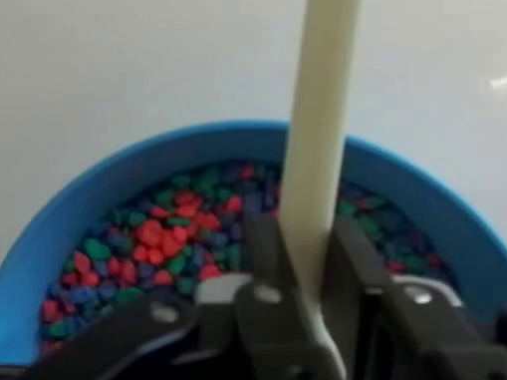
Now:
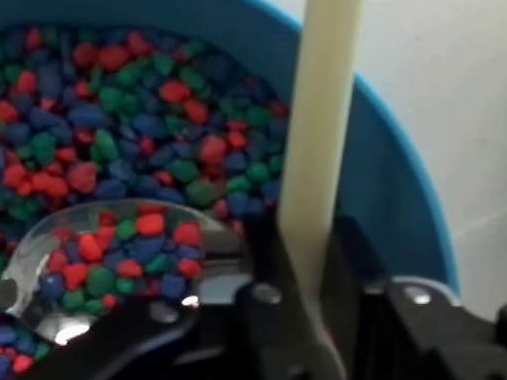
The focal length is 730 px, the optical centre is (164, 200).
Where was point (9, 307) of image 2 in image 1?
hidden
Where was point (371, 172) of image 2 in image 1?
out of view
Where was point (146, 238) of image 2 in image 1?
hidden
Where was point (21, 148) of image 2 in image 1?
[217, 252]
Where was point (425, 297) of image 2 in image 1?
on the gripper
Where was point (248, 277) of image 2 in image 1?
on the gripper
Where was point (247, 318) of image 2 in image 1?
on the gripper
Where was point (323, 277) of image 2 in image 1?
on the gripper
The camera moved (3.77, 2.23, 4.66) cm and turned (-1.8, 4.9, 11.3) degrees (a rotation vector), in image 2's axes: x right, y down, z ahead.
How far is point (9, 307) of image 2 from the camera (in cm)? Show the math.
In image 1: hidden, so can't triangulate
Estimated depth ~ 20.1 cm
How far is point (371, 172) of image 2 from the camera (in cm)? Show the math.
In image 1: out of view, so can't triangulate
Estimated depth ~ 18.2 cm
